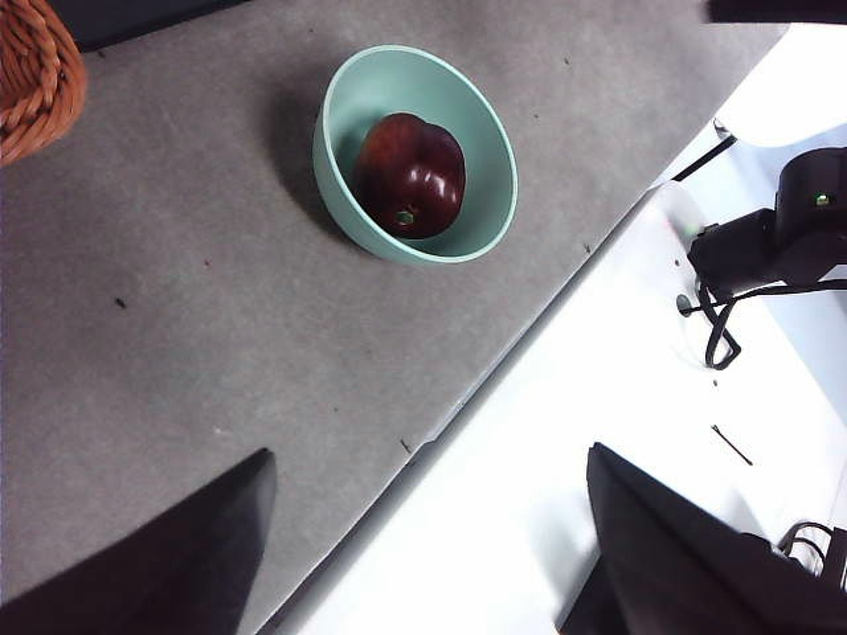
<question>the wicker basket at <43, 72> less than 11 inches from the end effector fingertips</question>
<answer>Yes.</answer>
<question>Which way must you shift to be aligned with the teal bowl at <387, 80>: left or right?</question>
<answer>Left.</answer>
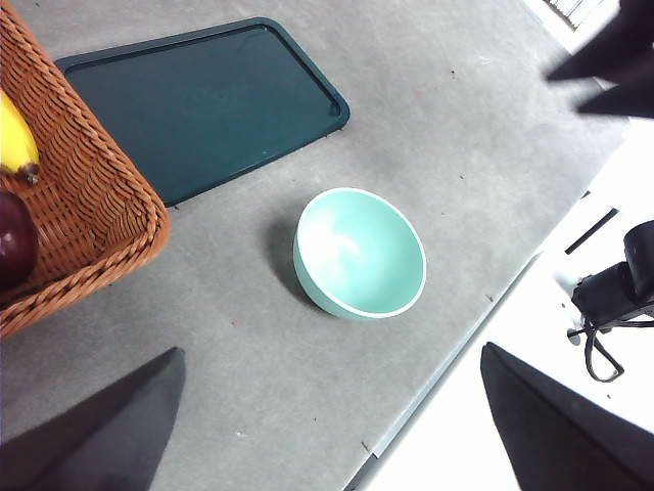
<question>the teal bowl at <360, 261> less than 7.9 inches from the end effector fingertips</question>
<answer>No.</answer>
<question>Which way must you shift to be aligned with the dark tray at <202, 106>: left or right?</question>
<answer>Left.</answer>
